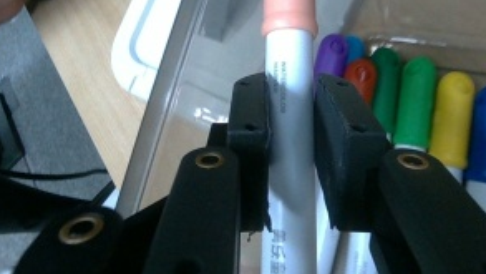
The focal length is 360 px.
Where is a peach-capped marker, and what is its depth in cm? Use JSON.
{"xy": [287, 259], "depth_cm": 8.8}
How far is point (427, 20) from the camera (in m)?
0.209
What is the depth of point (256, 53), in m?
0.240
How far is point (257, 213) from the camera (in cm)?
8.2
